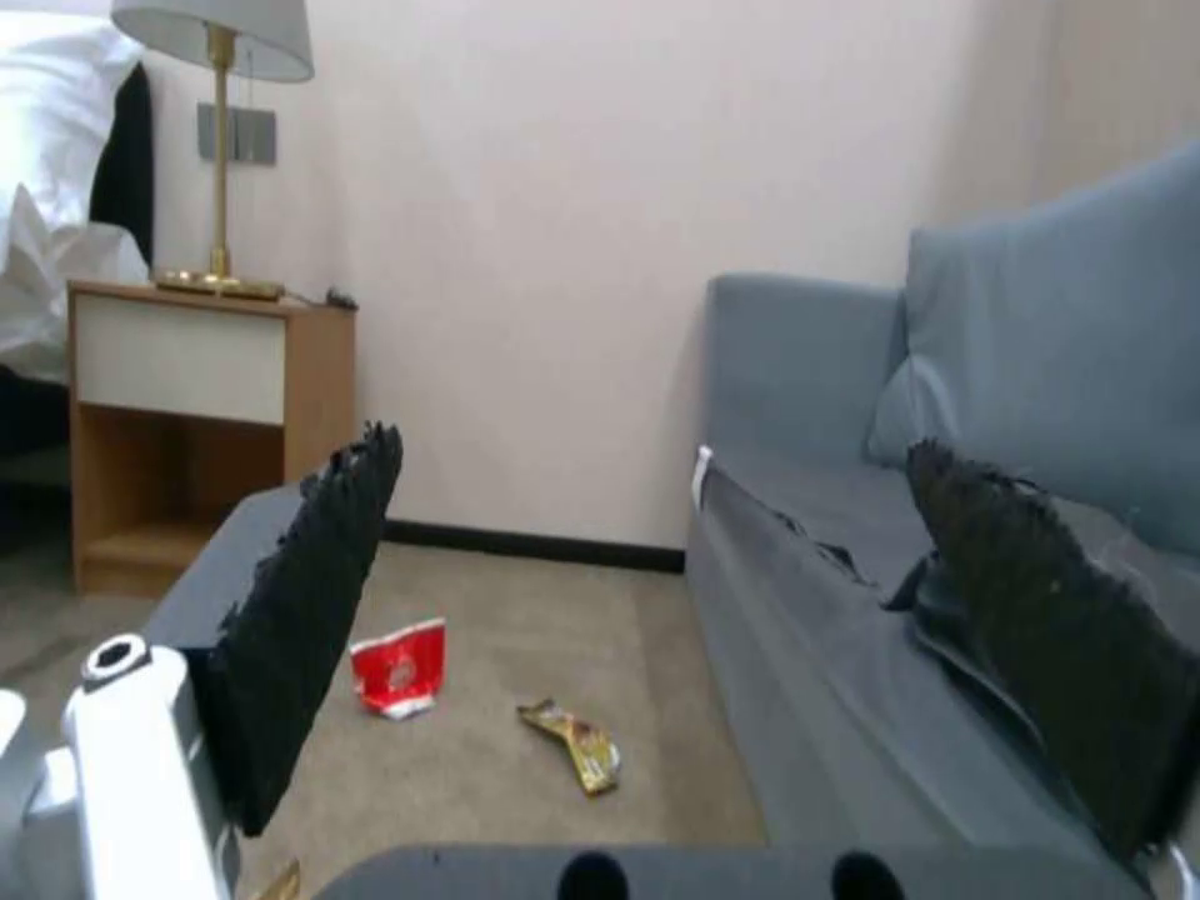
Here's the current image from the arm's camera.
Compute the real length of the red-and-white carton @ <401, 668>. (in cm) 14.4 cm
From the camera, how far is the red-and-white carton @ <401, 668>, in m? 0.948 m
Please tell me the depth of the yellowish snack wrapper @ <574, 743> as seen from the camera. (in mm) 883 mm
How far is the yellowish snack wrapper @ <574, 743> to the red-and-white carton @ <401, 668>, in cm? 28.7 cm
